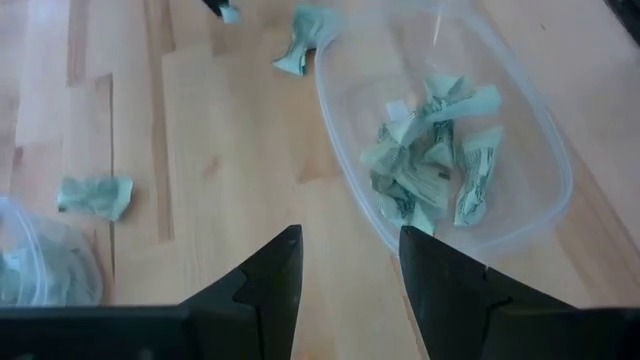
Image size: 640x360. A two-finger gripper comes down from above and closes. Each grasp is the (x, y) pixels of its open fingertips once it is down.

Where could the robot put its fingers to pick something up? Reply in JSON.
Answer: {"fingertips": [[353, 172], [508, 151]]}

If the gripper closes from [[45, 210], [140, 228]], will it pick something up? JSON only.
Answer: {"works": false, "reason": "slips"}

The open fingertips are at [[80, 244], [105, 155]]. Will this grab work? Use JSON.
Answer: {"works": false, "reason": "blocked"}

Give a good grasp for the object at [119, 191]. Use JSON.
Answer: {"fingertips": [[49, 191], [151, 196]]}

